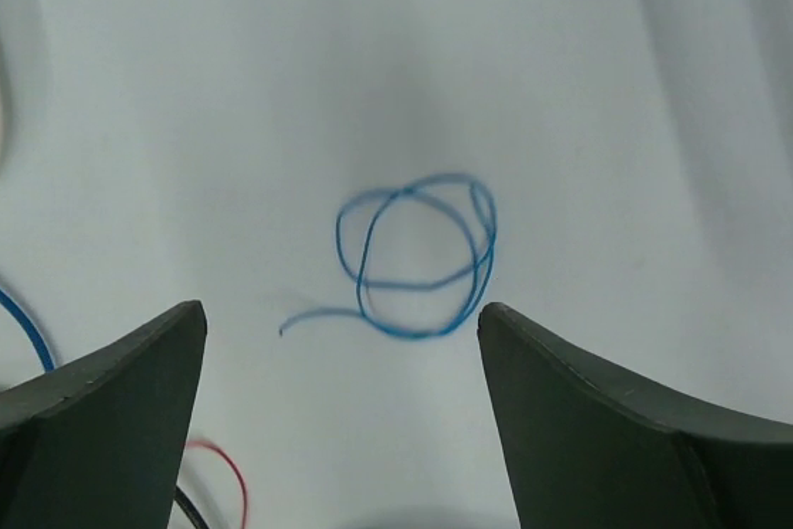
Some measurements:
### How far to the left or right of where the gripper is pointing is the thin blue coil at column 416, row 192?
0.037 metres right

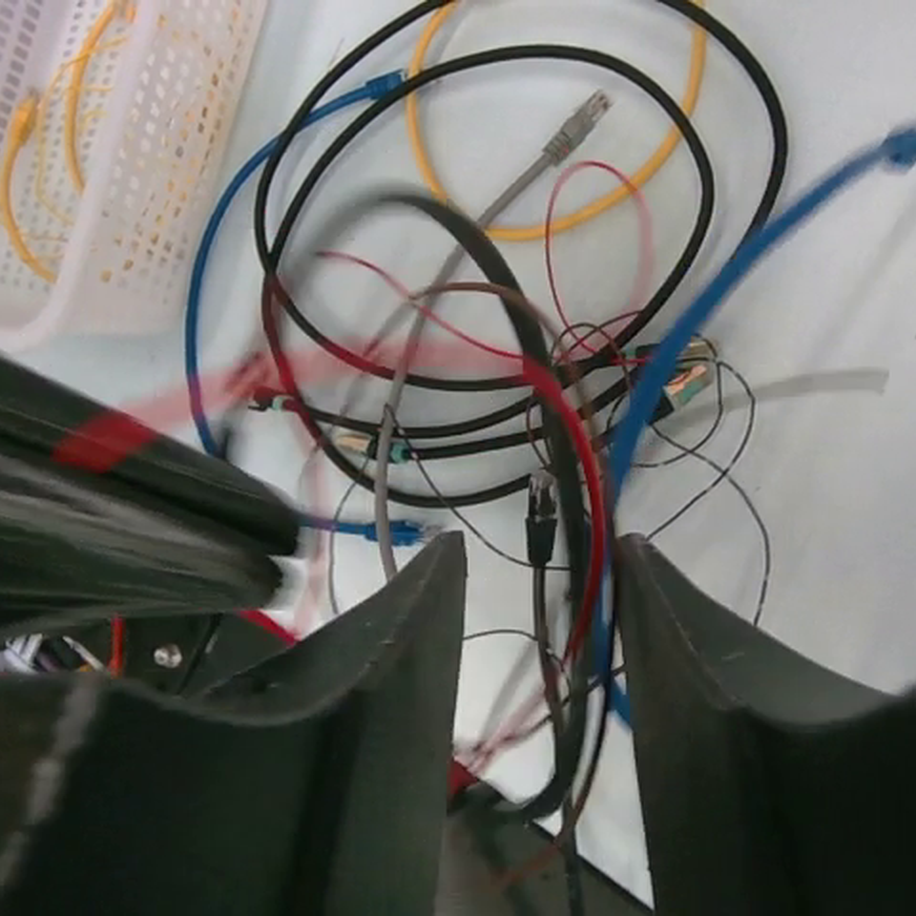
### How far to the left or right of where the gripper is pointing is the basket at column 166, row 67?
0.202 metres left

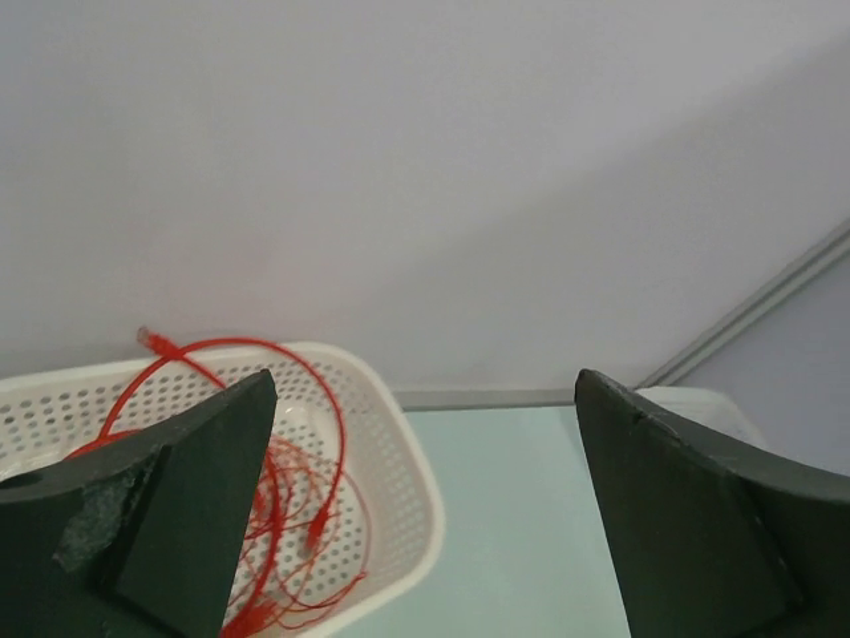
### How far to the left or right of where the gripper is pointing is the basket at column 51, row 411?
0.280 metres left

